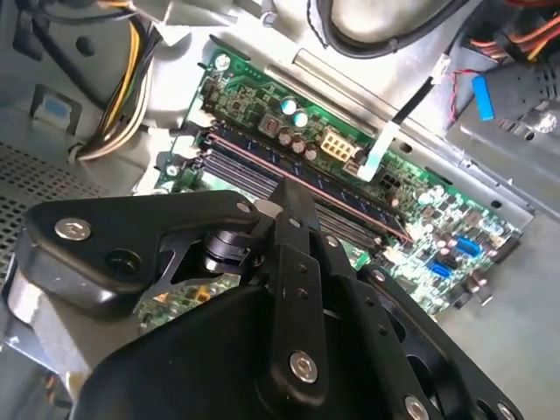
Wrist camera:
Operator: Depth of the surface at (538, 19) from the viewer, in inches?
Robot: ~5.4 in
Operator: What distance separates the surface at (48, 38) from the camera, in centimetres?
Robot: ~18.8 cm
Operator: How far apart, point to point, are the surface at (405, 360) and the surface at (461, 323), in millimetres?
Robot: ~225 mm
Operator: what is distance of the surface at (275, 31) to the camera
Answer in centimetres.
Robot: ~18.6 cm
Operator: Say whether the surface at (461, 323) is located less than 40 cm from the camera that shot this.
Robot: Yes
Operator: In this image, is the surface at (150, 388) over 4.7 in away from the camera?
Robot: No
